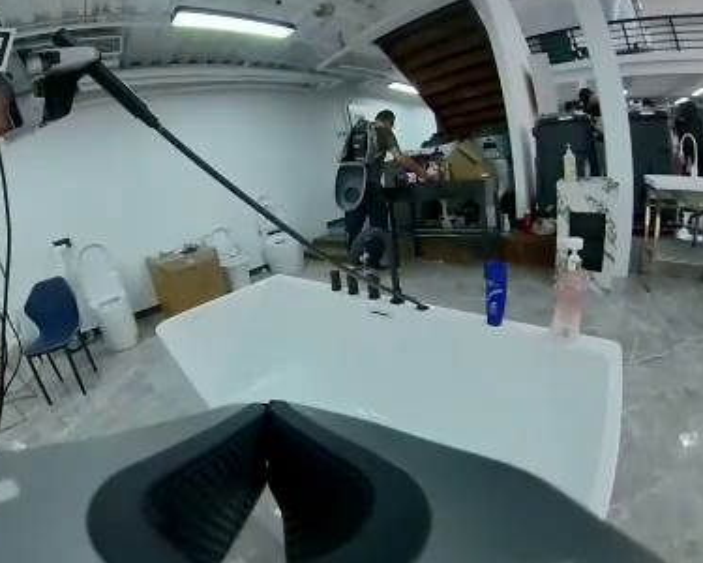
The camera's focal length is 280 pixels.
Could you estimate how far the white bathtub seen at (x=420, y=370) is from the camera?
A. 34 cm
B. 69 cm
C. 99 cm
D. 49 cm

C.

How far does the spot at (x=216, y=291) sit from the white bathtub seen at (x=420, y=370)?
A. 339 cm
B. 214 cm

B.

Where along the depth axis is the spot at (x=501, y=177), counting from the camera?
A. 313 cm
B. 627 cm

A.

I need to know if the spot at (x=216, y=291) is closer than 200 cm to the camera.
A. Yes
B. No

B.

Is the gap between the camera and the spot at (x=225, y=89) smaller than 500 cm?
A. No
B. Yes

B.

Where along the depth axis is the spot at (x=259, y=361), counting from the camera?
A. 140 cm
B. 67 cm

A.

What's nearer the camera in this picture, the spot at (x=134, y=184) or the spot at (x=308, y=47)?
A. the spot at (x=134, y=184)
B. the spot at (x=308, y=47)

A.

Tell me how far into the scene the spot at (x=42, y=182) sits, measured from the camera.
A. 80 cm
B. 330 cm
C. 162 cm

C.

